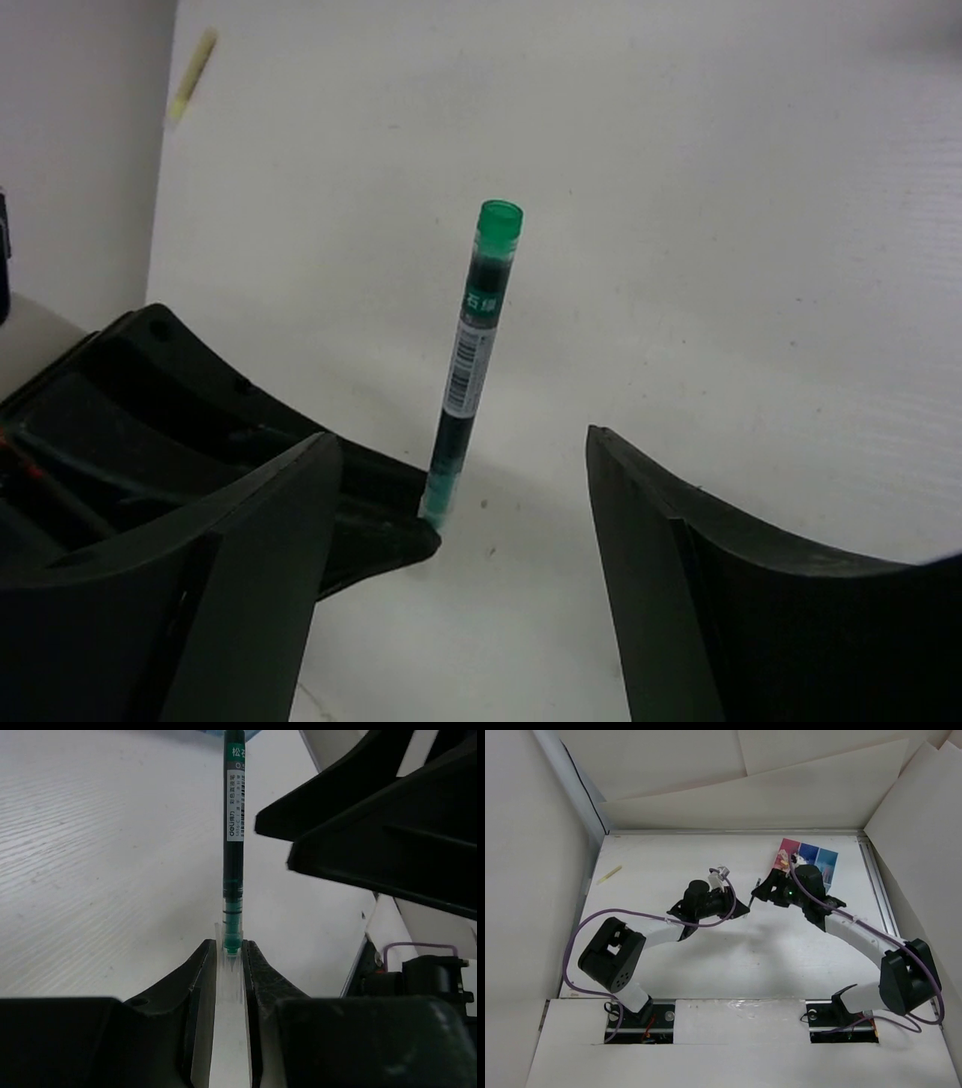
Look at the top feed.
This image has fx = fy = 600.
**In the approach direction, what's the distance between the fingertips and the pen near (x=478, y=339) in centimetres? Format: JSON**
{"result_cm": 1.4}

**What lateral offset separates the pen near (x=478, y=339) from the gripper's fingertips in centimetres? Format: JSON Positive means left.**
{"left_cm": -0.4}

